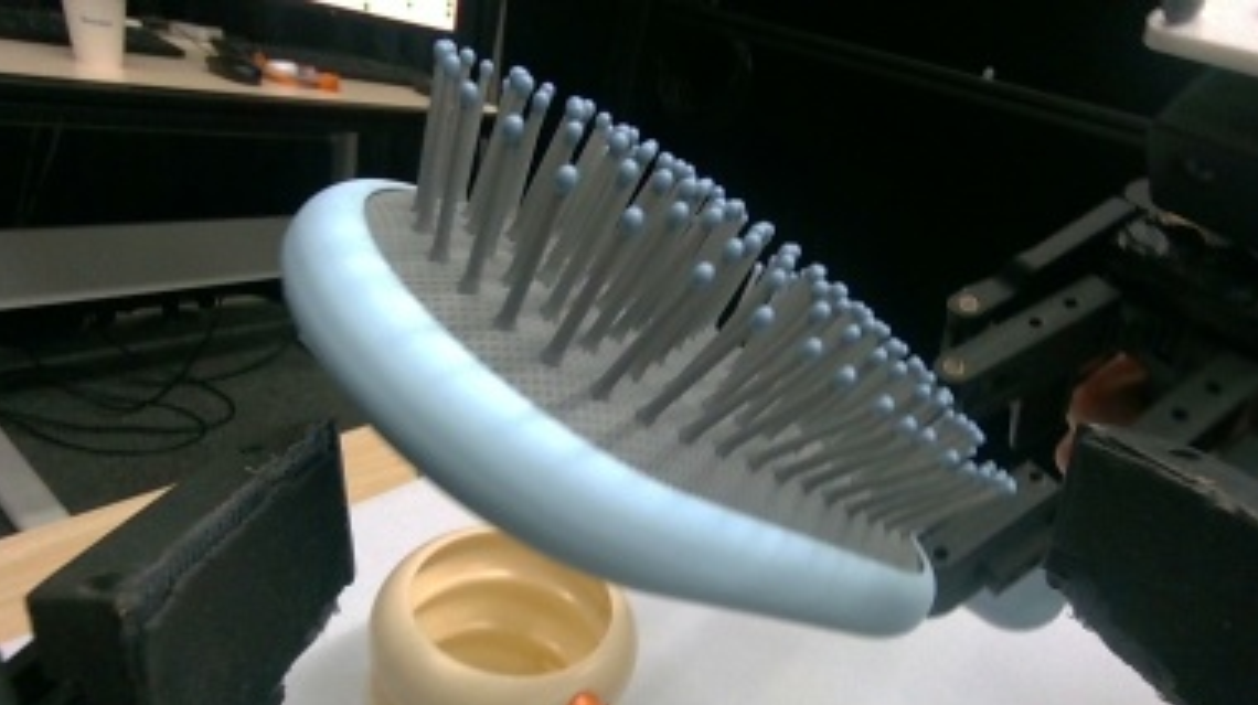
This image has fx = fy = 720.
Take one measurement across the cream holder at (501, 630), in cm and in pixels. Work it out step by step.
True size ≈ 9.4 cm
Edge pixels: (372, 660), (633, 660)
Size in the image = 633 − 372 = 261 px
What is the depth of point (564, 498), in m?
0.056
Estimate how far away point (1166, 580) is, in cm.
8.4
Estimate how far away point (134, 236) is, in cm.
142.0
